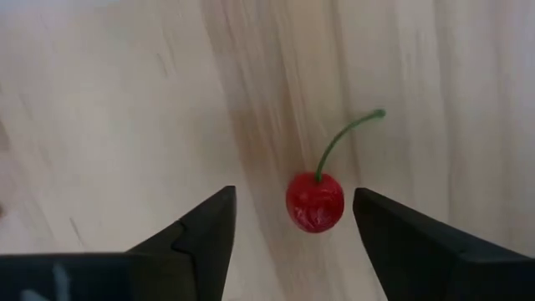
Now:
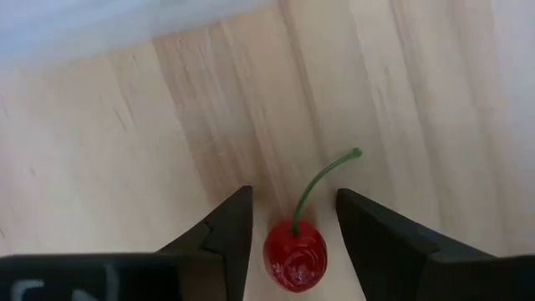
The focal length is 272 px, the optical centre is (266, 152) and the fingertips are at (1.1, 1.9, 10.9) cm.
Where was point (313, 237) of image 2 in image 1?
[332, 187]
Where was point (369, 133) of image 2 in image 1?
[394, 96]
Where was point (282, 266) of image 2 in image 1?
[304, 208]
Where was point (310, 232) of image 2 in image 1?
[331, 181]
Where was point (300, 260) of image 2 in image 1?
[321, 203]
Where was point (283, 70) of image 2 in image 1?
[320, 27]
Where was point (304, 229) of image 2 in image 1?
[326, 178]
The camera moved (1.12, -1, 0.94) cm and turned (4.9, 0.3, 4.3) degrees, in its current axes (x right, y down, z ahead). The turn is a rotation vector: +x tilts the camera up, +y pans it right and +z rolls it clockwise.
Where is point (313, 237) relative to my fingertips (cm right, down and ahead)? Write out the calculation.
Same point in image 1: (332, 187)
Lens distortion: small
With the camera's turn undone = (332, 187) rotated by (-4.9, -0.3, -4.3) degrees = (335, 206)
Parallax in y = 206 - 237 = -31 px
Pixels from centre = 206 - 152 = 54 px
Depth = (focal length × move down - pixels from centre × move ahead) / parallax = (272 × (-1) - 54 × 0.94) / (-31) = (-272 - 50.76) / (-31) = -322.76 / (-31) = 10.4 cm
Right of the camera = (x - centre x) × depth / focal length = (313 - 266) × 10.4 / 272 = 1.8 cm
Down from the camera = (y - centre y) × depth / focal length = (237 - 152) × 10.4 / 272 = 3.2 cm
From the fingertips = (right, down, depth) - fingertips = (1.8, 3.2, 10.4) - (1.1, 1.9, 10.9) = (0.7, 1.3, -0.5) cm
Between the fingers? maybe
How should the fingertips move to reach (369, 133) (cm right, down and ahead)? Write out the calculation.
Same point in image 1: (394, 96)
Lens distortion: small
With the camera's turn undone = (394, 96) rotated by (-4.9, -0.3, -4.3) degrees = (387, 111)
Parallax in y = 111 - 133 = -22 px
Pixels from centre = 111 - 152 = -41 px
Depth = (focal length × move down - pixels from centre × move ahead) / parallax = (272 × (-1) - (-41) × 0.94) / (-22) = (-272 - (-38.54)) / (-22) = -233.46 / (-22) = 10.6 cm
Right of the camera = (x - centre x) × depth / focal length = (369 - 266) × 10.6 / 272 = 4.0 cm
Down from the camera = (y - centre y) × depth / focal length = (133 - 152) × 10.6 / 272 = -0.7 cm
From the fingertips = (right, down, depth) - fingertips = (4.0, -0.7, 10.6) - (1.1, 1.9, 10.9) = (2.9, -2.6, -0.3) cm
Between the fingers? no
